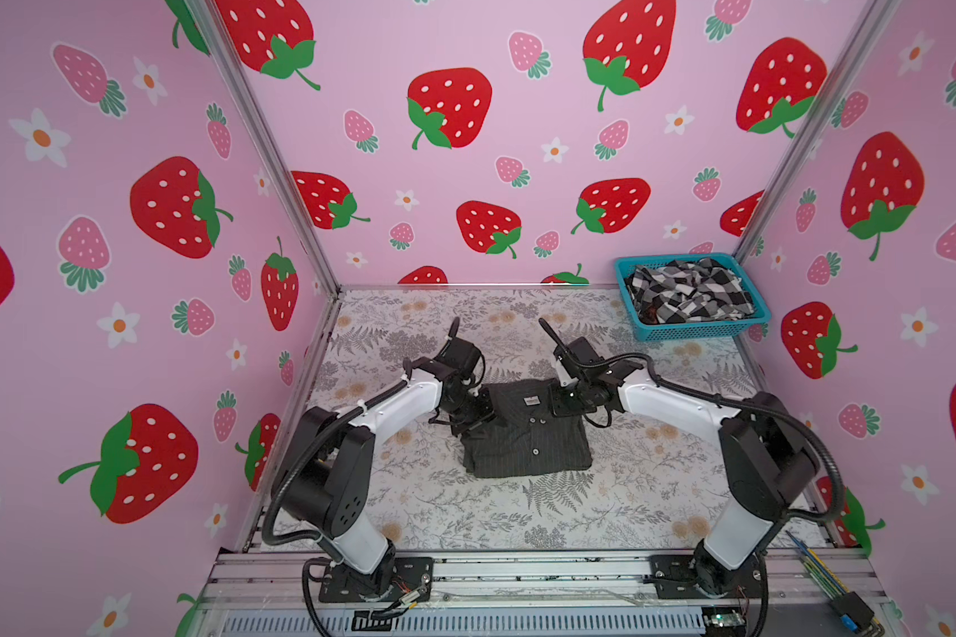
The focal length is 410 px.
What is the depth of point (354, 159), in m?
0.950
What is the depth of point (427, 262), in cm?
120.3
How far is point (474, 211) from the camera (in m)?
1.076
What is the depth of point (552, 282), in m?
1.275
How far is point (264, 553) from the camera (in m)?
0.792
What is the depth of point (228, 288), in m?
0.820
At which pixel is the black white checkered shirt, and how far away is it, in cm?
(664, 293), 107.9 cm
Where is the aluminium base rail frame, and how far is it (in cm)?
(253, 594), 74.0 cm
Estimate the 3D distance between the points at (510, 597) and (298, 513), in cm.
46.7
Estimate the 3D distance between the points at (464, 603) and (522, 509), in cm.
19.3
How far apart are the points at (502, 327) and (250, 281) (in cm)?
60.6
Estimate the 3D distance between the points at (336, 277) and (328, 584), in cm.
81.9
